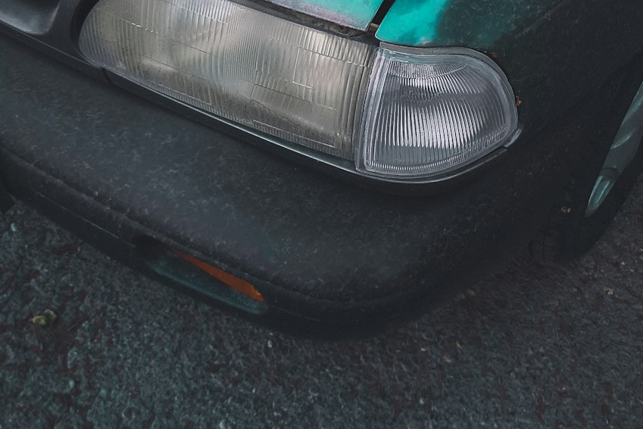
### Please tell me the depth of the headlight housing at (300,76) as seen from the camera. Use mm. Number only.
1405

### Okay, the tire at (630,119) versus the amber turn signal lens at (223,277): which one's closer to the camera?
amber turn signal lens

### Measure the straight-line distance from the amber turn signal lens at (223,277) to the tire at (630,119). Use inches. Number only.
29.2

